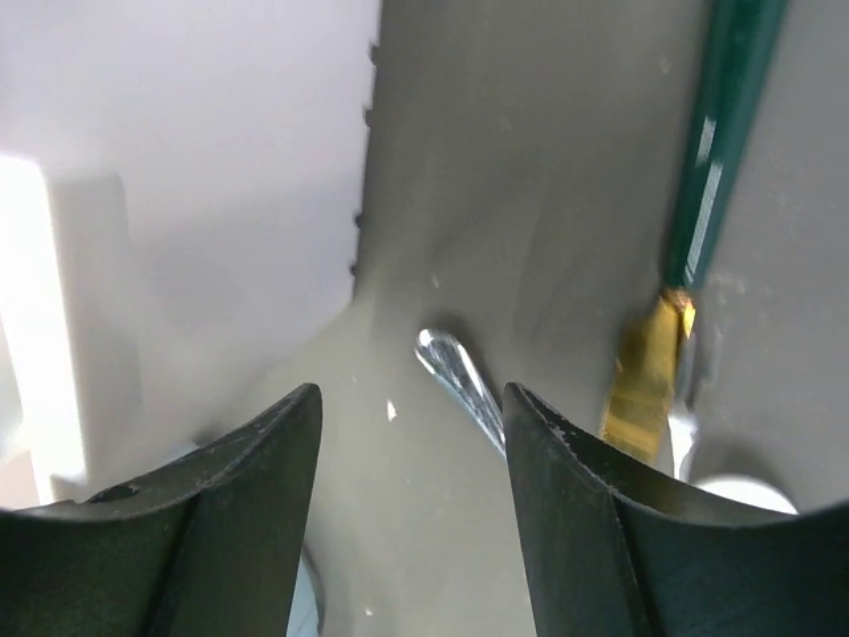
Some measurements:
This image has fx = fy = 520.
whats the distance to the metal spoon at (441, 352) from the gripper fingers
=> Approx. 0.9 inches
